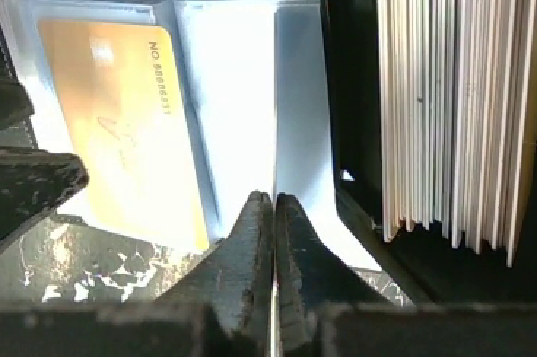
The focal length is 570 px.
The approach-axis offset between the TCP and the gold credit card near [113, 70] is 6 cm.
In the photo, the gold credit card is found to the left of the gripper.
